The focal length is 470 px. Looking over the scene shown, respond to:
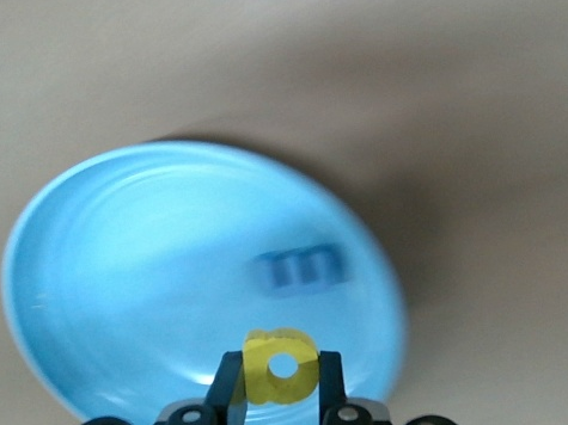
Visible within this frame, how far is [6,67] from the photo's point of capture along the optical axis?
0.717ft

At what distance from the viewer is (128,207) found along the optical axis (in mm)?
232

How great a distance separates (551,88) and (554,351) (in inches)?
5.62

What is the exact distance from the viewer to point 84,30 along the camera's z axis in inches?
8.13

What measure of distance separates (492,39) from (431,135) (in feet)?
0.15

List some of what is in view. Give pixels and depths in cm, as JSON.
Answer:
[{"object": "blue plate", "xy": [104, 271], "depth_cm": 25.2}]

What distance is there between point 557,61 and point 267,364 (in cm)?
16.7

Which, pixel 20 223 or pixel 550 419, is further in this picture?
pixel 550 419

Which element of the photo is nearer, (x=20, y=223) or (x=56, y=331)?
(x=20, y=223)

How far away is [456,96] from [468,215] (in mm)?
58

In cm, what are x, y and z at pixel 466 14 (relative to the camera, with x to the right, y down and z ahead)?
(7.5, -8.1, 18.2)

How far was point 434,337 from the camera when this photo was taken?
0.816 ft

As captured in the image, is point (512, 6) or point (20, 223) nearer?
point (512, 6)

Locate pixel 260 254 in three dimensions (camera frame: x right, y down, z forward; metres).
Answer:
(-0.012, 0.021, 0.234)

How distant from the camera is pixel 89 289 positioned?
0.26 meters

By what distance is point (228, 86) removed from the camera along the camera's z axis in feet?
0.68

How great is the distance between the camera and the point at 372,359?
0.24m

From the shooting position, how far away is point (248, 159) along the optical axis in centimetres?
19.5
